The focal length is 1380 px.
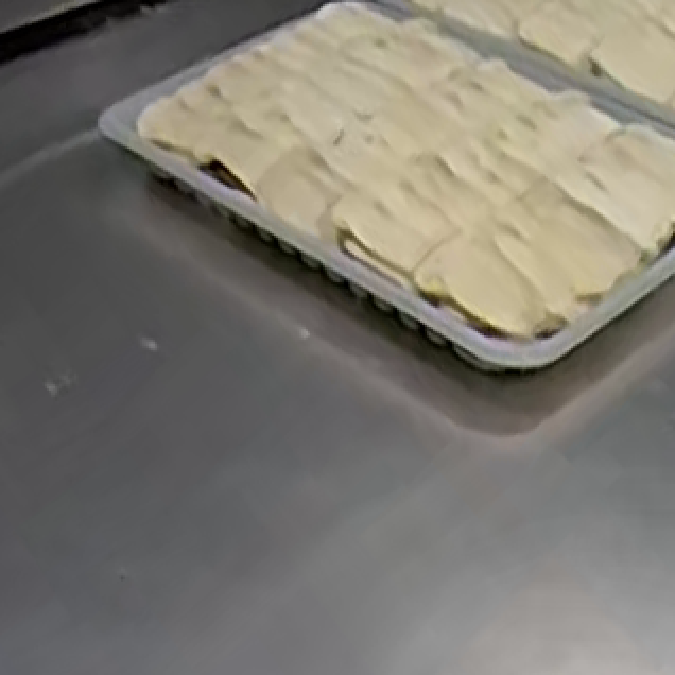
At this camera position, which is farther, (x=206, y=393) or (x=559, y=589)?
(x=206, y=393)

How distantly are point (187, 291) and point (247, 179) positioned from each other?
2.00 inches

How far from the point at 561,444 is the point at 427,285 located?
0.071m

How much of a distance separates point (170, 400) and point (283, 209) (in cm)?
9.1

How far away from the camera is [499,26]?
618 millimetres

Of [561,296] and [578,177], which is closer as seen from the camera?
[561,296]

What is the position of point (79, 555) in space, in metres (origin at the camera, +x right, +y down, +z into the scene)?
(-0.078, 0.066, 0.424)

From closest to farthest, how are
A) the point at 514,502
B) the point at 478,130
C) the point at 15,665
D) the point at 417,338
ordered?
the point at 15,665
the point at 514,502
the point at 417,338
the point at 478,130

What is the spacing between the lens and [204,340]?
0.494 m

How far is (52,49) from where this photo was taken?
26.45 inches

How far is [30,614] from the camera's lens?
40.7 centimetres

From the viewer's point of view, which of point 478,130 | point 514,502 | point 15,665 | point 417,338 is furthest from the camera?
point 478,130

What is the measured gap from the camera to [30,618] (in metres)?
0.406

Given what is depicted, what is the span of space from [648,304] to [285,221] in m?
0.136

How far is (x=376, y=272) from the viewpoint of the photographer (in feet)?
1.617

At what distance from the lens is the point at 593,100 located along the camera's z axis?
57.5cm

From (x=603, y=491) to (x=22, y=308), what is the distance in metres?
0.226

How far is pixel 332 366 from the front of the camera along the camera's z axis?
0.485 m

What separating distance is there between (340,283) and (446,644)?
162 mm

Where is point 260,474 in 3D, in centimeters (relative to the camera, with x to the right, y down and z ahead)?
(-2.5, 4.3, 44.4)

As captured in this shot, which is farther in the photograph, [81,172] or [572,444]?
[81,172]

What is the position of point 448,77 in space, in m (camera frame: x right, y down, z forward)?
(0.048, -0.112, 0.586)

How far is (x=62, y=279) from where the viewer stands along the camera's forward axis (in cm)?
52.9
